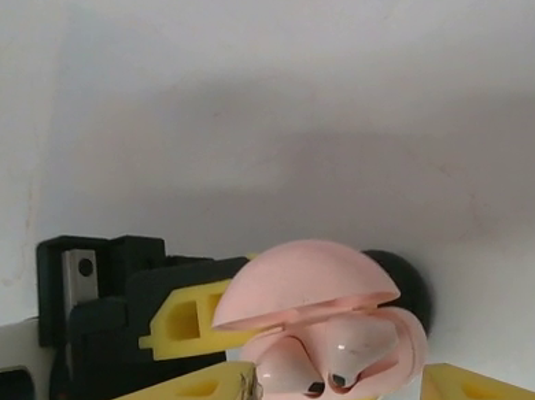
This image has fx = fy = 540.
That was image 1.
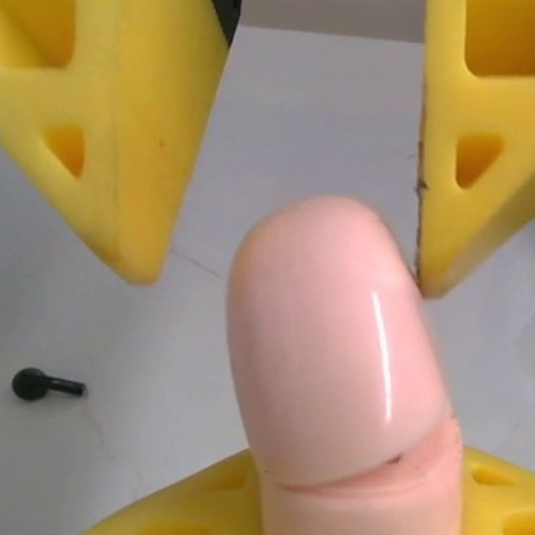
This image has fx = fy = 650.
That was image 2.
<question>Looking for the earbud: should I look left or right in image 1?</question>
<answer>Right</answer>
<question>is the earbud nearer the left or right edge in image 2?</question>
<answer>Left</answer>
